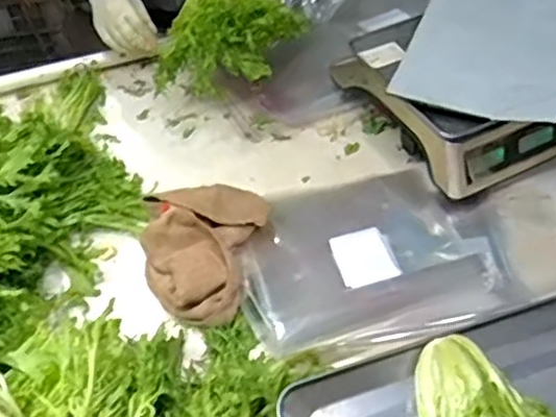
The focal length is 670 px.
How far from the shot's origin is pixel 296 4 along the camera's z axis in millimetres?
1133

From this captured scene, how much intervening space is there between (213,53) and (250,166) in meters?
0.160

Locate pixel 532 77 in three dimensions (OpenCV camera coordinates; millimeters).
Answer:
(320, -164, 832)

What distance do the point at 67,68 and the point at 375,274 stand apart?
604mm

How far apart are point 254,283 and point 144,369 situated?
7.37 inches

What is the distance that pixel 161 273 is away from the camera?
0.756 metres

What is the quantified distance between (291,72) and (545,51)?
406 mm

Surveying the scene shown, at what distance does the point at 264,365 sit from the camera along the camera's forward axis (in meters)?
0.690

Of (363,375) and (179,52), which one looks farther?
(179,52)

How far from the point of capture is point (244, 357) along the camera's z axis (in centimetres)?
70.3

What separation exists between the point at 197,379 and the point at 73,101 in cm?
50.4

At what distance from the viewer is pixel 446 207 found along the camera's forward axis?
83.8 centimetres

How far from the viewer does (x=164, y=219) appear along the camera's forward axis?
780 mm

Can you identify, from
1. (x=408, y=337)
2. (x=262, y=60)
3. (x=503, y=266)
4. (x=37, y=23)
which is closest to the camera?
(x=408, y=337)

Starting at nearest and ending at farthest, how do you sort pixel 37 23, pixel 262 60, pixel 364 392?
pixel 364 392 < pixel 262 60 < pixel 37 23

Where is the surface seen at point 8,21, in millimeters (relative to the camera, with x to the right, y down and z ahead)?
(-960, -668, 2389)

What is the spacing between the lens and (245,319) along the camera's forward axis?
72.8cm

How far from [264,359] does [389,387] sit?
0.178m

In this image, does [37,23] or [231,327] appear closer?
[231,327]

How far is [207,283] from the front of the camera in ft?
2.375

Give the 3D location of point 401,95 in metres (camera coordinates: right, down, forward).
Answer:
(0.147, -0.135, 0.792)

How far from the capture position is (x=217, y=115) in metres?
0.996

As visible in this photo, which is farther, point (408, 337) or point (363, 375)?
point (408, 337)
